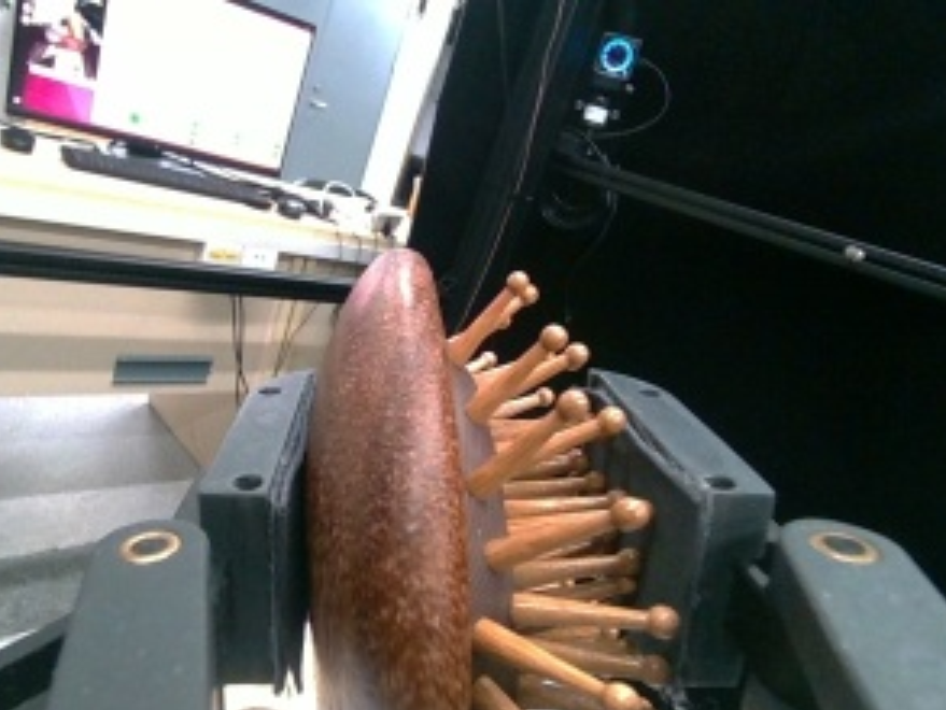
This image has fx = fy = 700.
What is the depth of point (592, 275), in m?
1.443
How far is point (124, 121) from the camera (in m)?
1.499
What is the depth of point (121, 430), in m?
1.902
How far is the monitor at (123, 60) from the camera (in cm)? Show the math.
Real span: about 60.5 cm
Endpoints: (14, 38), (298, 97)
Span in pixels = sqrt((298 - 14)^2 + (97 - 38)^2) = 290 px
Distance = focal length * real span / span in pixels = 700 * 60.5 / 290 = 146.0 cm
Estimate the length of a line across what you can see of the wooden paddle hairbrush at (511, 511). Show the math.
Real span: about 4.1 cm
Endpoints: (311, 517), (650, 507)
Span in pixels = sqrt((650 - 311)^2 + (517 - 507)^2) = 339 px
